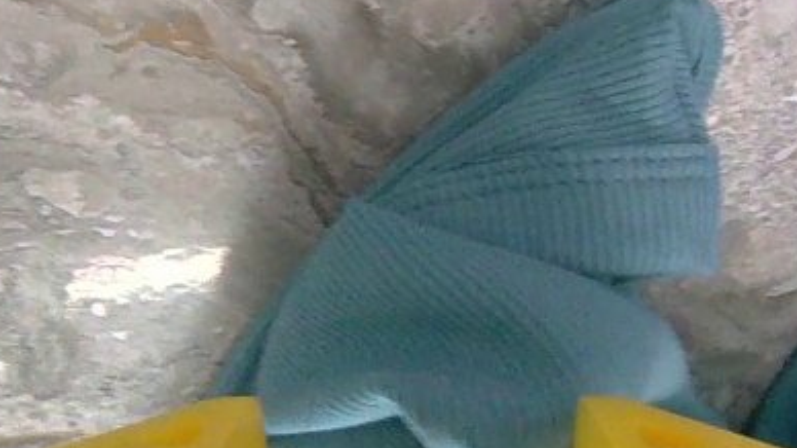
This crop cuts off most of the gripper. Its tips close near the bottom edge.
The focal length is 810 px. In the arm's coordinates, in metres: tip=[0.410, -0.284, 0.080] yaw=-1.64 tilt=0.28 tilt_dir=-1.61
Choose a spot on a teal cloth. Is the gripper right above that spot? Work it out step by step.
Teal cloth: pixel (422, 364)
Spot straight below the gripper: (340, 236)
Offset right in the image ≈ 0.007 m
Offset up in the image ≈ -0.009 m
Image right, in the arm's axes = (cos(yaw), sin(yaw)) = (cos(-1.64), sin(-1.64)) = (-0.069, -0.998)
Image up, in the arm's axes = (-sin(yaw), cos(yaw)) = (0.998, -0.069)
Move = offset right × image right + offset up × image up = 0.007 × (-0.069, -0.998) + (-0.009) × (0.998, -0.069) = (-0.009, -0.006) m
New position = tip + move = (0.410, -0.284) + (-0.009, -0.006) = (0.401, -0.290) m
Distance to move = √((-0.009)² + (-0.006)²) = 0.011 m
Lined up (within 0.02 m)? 0.011 < 0.02, so yes
